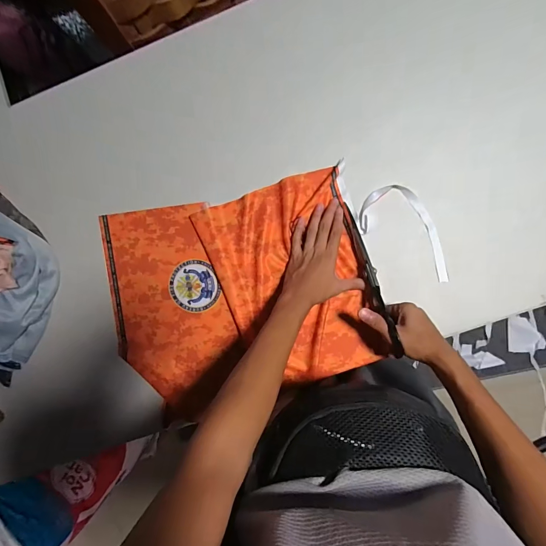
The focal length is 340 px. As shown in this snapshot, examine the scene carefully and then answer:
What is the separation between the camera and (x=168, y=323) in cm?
56.4

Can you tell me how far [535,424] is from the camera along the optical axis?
1.27 meters

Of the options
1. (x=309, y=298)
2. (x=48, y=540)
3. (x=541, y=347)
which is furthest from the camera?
(x=541, y=347)

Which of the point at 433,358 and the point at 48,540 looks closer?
the point at 433,358

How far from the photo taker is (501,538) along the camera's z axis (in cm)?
27.6

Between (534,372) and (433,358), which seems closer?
(433,358)

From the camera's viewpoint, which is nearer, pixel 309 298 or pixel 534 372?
pixel 309 298

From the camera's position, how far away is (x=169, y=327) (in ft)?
1.85

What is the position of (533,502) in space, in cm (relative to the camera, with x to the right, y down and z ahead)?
(23.9, 21.1, 30.1)

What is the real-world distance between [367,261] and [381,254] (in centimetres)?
4.7

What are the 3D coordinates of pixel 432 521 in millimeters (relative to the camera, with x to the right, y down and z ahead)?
(111, 173, 226)

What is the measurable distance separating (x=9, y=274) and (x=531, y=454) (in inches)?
27.97

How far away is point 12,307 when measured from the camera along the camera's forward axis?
1.775 ft

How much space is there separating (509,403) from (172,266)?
1.40 m

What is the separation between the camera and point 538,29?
551 mm

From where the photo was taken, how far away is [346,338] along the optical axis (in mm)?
548

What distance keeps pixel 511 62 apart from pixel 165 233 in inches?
25.19

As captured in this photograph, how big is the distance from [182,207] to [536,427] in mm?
1525

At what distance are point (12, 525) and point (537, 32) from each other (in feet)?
4.39

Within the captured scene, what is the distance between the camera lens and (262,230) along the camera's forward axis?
0.55 meters

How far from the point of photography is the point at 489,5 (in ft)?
1.91

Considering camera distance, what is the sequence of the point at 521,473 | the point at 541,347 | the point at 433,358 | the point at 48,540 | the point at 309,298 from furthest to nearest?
the point at 541,347 > the point at 48,540 > the point at 309,298 > the point at 433,358 > the point at 521,473

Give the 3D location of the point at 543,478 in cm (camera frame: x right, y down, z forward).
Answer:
(25.1, 19.2, 30.6)
